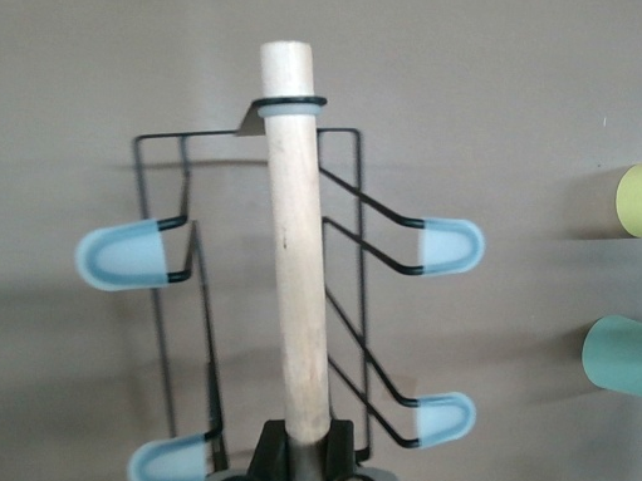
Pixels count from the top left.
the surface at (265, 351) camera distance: 38.6 centimeters
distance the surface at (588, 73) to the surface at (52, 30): 45.6 centimeters
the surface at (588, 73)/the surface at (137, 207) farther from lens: the surface at (588, 73)
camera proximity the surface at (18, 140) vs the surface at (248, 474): the surface at (248, 474)
